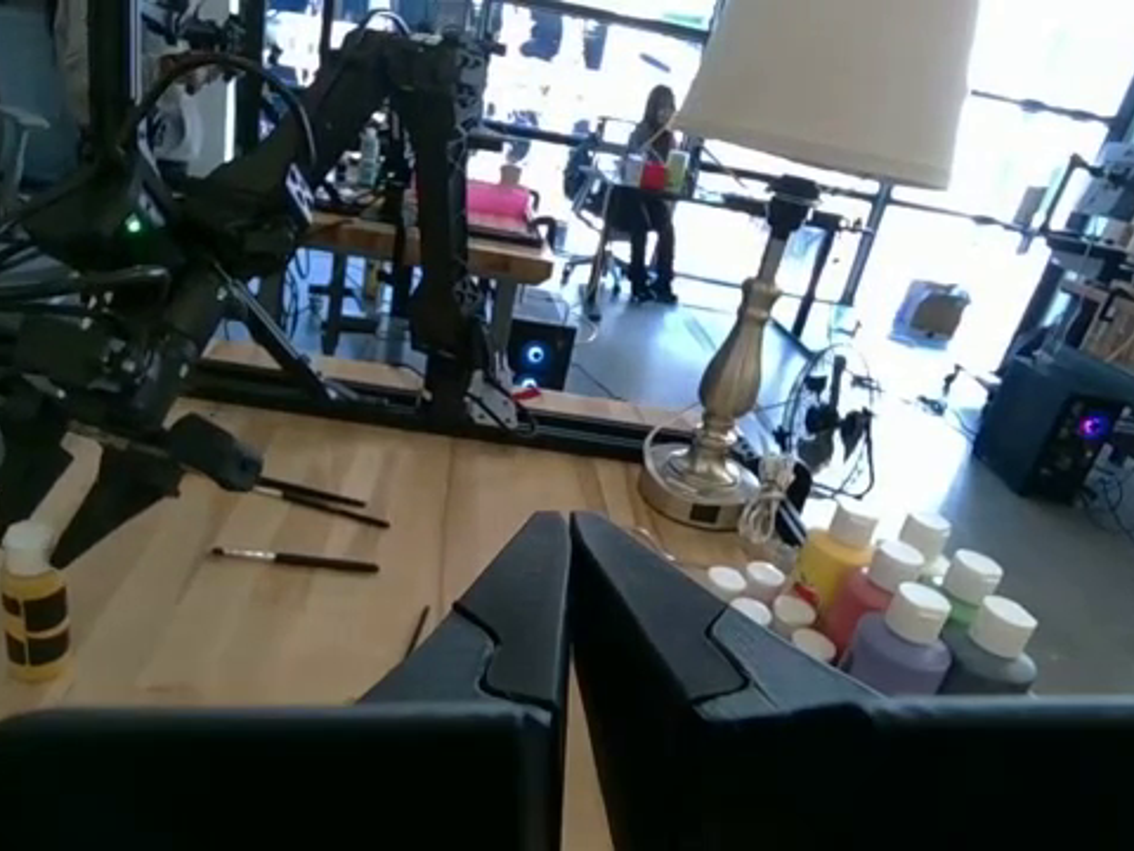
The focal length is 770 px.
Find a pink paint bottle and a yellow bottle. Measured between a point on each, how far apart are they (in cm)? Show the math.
Pink paint bottle: at (872, 587), depth ≈ 46.6 cm
Yellow bottle: at (835, 554), depth ≈ 50.1 cm
Gap across the image ≈ 1.6 cm
Depth gap = 50.1 − 46.6 = 3.5 cm
Total distance = √(gap across the image² + depth gap²) = √(1.6² + 3.5²) = 3.8 cm
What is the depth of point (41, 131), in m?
2.704
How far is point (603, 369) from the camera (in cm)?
347.7
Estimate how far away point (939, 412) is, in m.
4.022
